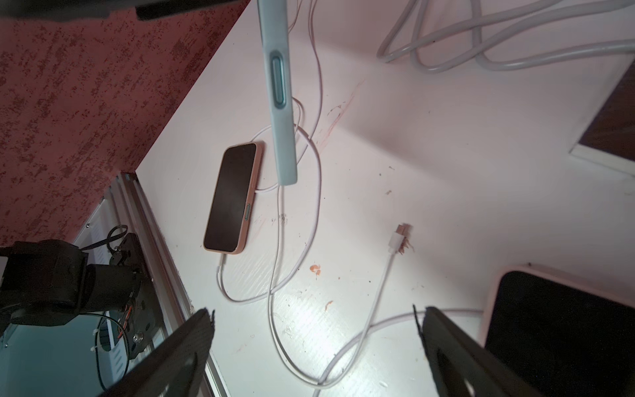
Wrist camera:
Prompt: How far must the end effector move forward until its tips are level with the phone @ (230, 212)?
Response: 200 millimeters

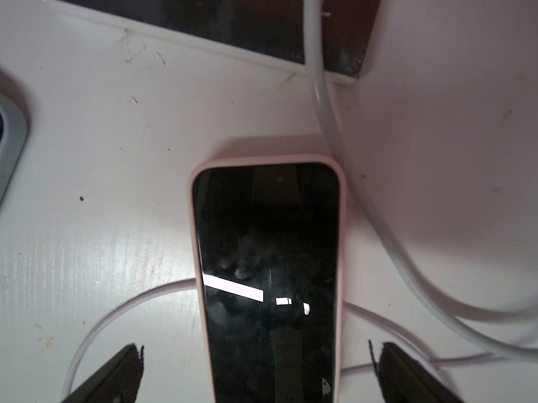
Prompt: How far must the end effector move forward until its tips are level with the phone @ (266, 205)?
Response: 48 millimeters

